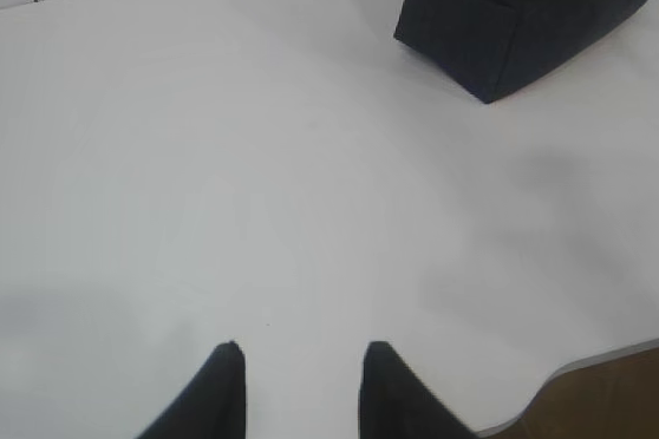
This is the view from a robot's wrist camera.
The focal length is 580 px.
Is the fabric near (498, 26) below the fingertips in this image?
no

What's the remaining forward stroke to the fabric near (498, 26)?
approx. 33.4 cm

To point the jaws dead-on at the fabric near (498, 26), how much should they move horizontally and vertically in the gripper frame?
right by 14.0 cm and up by 6.3 cm

